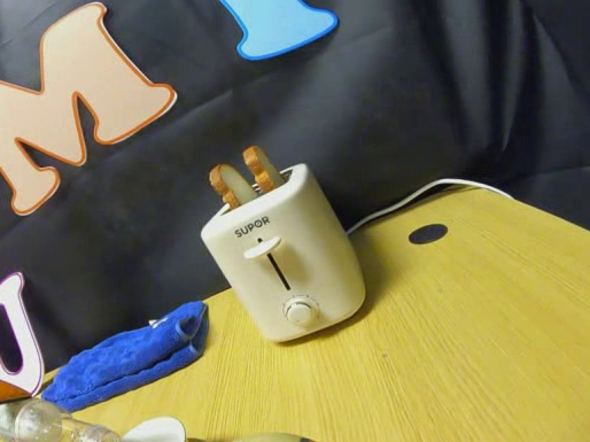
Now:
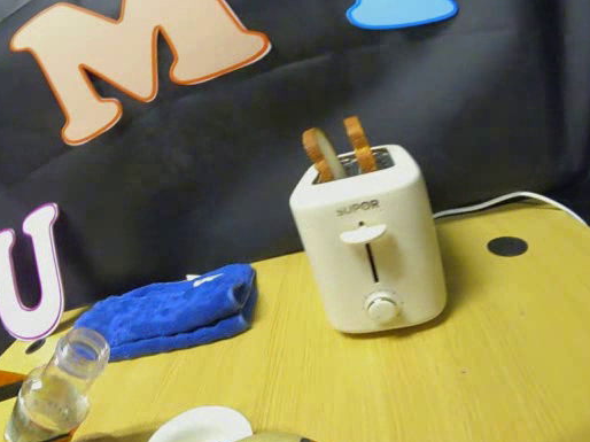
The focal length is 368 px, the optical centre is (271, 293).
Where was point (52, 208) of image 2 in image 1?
[17, 277]
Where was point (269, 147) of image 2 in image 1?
[196, 189]
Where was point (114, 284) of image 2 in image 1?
[86, 340]
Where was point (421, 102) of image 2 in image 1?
[321, 117]
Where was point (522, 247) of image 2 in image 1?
[443, 231]
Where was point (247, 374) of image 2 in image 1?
[199, 395]
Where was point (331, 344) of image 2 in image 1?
[269, 355]
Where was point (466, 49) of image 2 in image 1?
[352, 57]
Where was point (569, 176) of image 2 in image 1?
[482, 153]
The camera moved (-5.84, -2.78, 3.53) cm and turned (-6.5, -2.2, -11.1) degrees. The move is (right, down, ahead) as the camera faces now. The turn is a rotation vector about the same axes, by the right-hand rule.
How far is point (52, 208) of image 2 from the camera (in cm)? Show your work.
Same point in image 1: (17, 277)
Lens distortion: too large to triangulate
Depth by eye ≈ 64.6 cm
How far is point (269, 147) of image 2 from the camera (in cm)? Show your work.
Same point in image 1: (196, 189)
Lens distortion: too large to triangulate
Depth by eye ≈ 54.4 cm
